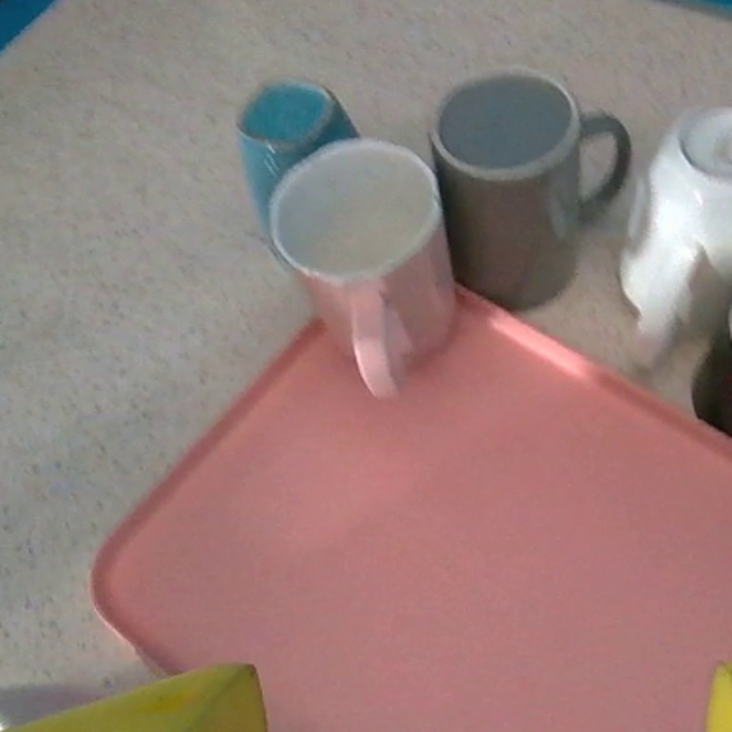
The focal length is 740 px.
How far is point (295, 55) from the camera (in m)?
0.572
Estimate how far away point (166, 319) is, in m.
0.474
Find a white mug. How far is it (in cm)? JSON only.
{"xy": [706, 200], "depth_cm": 34.6}
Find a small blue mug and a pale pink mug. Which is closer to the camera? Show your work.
Small blue mug: pixel (291, 134), depth ~ 39.0 cm
Pale pink mug: pixel (361, 240), depth ~ 35.3 cm
Compare the depths: 35.3 < 39.0
Closer to the camera: pale pink mug
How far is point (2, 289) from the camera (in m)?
0.499
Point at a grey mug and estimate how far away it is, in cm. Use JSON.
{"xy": [517, 165], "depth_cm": 35.4}
